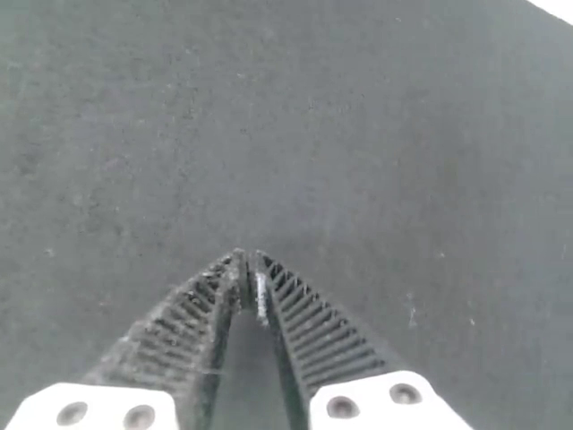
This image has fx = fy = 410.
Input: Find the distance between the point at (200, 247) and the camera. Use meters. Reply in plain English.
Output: It's 0.141 metres away.
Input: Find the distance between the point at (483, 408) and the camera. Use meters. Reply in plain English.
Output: It's 0.163 metres away.
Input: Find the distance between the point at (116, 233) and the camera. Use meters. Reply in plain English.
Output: It's 0.134 metres away.
